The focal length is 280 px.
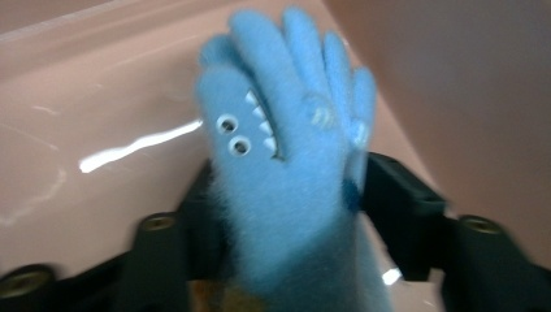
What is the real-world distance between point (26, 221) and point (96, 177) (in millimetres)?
31

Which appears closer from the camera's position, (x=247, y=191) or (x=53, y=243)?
(x=247, y=191)

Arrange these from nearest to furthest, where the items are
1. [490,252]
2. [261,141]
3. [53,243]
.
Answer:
[490,252]
[261,141]
[53,243]

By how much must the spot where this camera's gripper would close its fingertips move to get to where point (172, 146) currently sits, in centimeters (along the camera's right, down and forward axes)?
(-5.7, -1.1, 1.4)

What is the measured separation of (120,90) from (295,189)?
0.098 meters

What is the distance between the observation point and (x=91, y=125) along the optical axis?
0.401ft

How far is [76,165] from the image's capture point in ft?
0.389

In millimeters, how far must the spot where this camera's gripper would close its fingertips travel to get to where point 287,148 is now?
35

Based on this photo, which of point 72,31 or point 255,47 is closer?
point 255,47

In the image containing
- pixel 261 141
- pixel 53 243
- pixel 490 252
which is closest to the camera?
pixel 490 252

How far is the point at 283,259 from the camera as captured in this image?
73 mm

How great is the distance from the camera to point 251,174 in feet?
0.252

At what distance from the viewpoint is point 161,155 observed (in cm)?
12.5

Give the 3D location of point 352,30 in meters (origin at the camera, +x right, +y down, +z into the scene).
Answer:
(0.043, -0.068, 0.152)

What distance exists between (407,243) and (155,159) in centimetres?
10.3

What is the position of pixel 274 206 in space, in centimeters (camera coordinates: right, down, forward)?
(0.0, 1.4, 7.6)

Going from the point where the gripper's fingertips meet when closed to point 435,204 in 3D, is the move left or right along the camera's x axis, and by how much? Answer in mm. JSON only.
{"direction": "right", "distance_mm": 30}

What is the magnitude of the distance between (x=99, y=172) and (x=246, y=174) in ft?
0.260

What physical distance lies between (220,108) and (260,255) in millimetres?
41

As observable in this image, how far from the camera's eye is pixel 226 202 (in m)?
0.076

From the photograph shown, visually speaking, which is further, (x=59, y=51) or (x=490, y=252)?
(x=59, y=51)

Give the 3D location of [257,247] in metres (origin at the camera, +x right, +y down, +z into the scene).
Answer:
(-0.004, 0.024, 0.074)

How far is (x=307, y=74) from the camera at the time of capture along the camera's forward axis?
0.087m

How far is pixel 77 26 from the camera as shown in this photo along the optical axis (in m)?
0.130

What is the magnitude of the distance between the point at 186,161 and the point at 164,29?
2.63 inches

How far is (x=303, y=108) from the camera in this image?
8.1cm

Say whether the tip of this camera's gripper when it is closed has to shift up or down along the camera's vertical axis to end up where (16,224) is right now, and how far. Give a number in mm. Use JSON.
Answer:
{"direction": "down", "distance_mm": 21}
